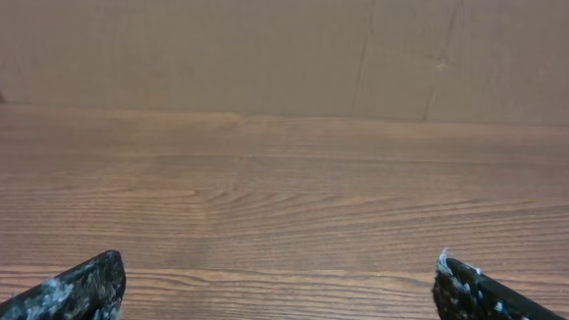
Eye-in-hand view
(1) How much deeper does the spot at (349, 179) sit in the image than the spot at (526, 288) (cm)? Number only.
Solution: 14.5
(2) Which of the spot at (268, 198) and the spot at (270, 64) is the camera farther from?
Solution: spot at (270, 64)
(3) Camera-to-spot at (284, 214) range (cm)? Number only.
Solution: 37.0
(4) Work out how far the spot at (241, 43) is from the camera's viewpoint. Report lengths in cm. Number only.
Solution: 55.9
(5) Report the depth value at the spot at (487, 106). Report lengths in cm. Number only.
Solution: 62.4
